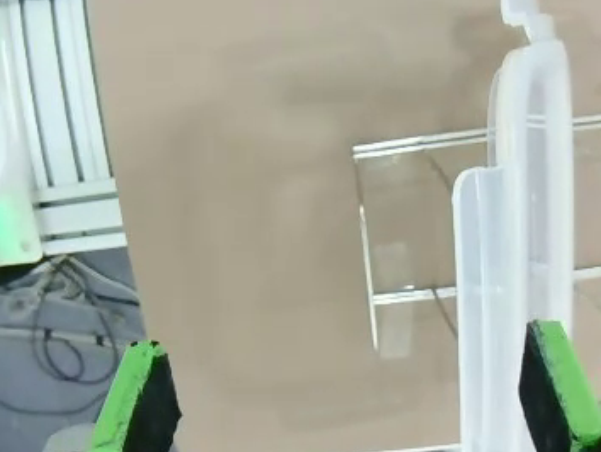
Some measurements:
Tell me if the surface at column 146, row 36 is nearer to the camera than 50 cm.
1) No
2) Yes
2
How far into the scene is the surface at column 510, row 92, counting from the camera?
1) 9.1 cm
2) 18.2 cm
2
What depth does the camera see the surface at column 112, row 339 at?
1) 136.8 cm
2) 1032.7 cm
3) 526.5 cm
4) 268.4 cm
1
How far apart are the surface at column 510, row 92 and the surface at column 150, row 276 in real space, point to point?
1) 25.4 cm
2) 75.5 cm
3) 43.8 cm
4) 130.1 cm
1
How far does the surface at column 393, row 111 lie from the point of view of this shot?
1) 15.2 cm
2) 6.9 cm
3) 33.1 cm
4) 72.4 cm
3
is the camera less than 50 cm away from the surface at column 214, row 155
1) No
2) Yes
2
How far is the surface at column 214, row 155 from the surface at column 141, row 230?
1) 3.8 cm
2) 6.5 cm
2
